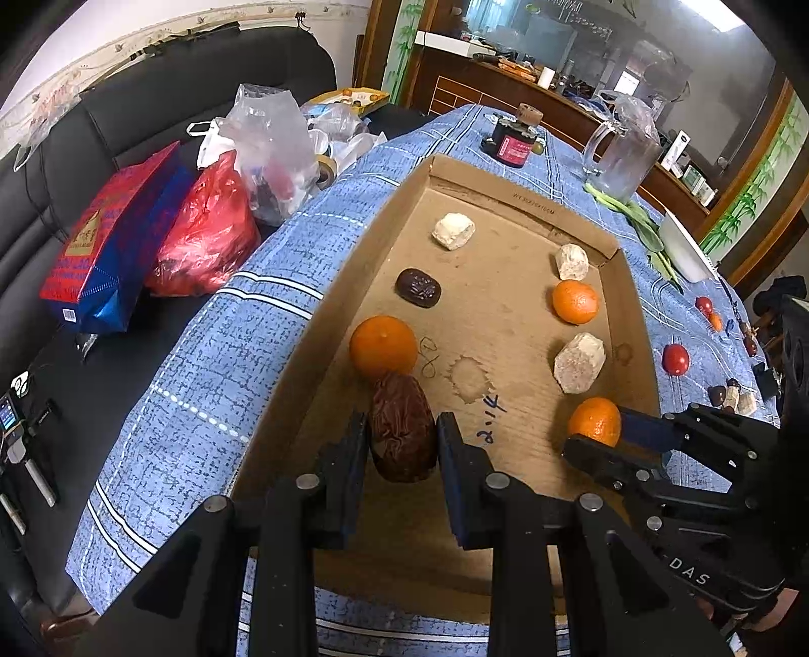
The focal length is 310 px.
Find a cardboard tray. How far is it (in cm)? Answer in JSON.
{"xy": [493, 336], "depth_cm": 18.6}
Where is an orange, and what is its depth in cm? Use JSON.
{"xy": [383, 345], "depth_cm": 14.1}
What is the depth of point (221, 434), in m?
0.12
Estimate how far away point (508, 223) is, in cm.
26.3
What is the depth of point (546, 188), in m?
0.34
